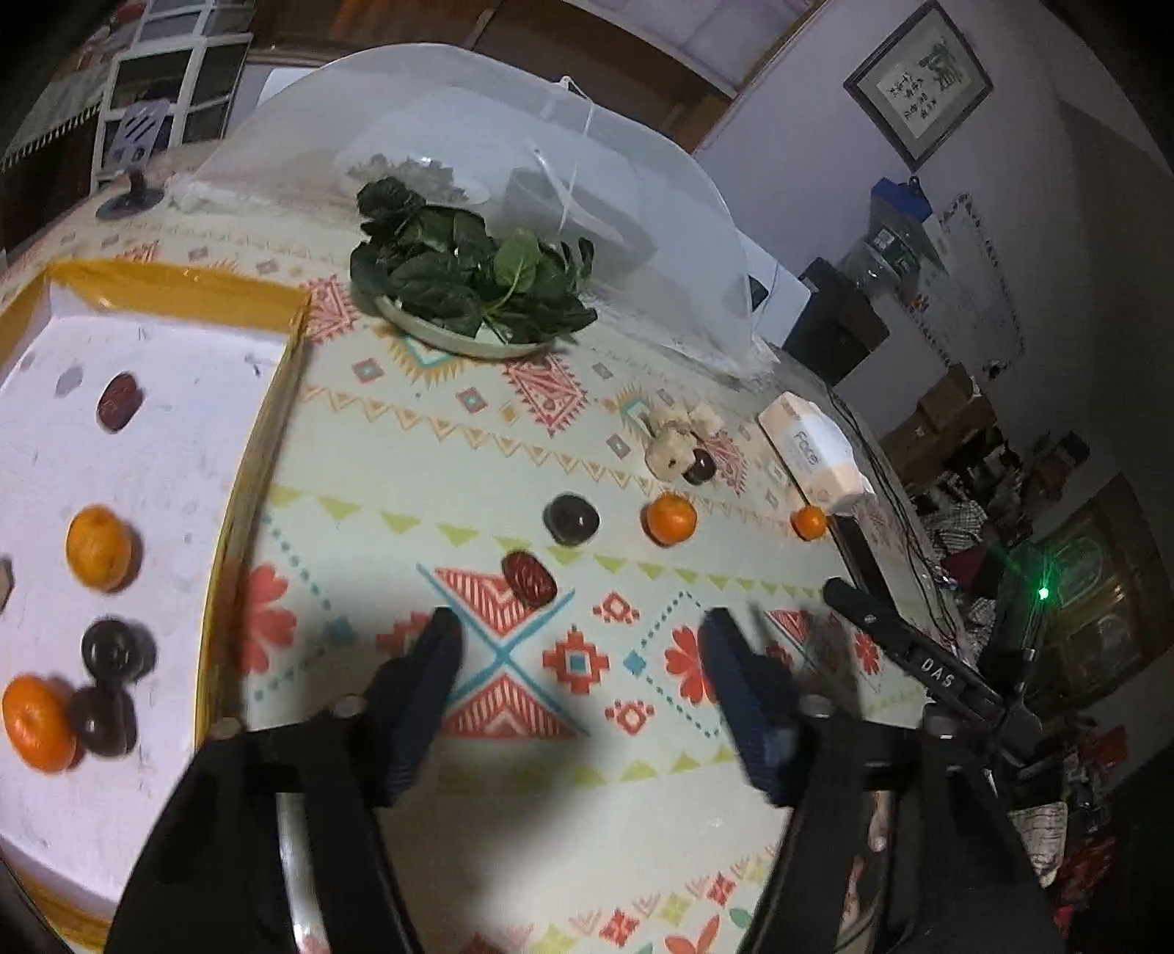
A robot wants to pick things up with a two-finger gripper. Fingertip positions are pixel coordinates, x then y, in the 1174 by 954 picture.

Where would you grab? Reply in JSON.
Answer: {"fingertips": [[489, 594], [557, 575]]}

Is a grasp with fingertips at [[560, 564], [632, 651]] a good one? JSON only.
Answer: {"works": false, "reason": "misses"}

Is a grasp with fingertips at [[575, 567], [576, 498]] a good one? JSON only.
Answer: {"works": true}

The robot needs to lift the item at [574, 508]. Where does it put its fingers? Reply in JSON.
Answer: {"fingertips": [[532, 496], [597, 558]]}

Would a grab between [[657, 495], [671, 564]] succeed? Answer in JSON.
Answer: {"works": true}

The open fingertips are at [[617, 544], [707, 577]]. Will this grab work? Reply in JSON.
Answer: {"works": false, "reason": "misses"}

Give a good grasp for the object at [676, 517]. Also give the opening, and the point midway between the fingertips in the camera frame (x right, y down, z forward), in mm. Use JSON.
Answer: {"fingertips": [[634, 495], [687, 560]], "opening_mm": 55, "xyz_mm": [51, 20, 291]}

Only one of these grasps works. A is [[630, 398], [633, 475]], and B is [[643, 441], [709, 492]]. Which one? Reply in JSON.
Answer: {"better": "B", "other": "misses"}

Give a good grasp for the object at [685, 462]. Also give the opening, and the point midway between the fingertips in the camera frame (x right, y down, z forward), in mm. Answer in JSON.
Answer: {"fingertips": [[635, 435], [716, 480]], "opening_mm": 83, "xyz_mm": [75, -31, 350]}

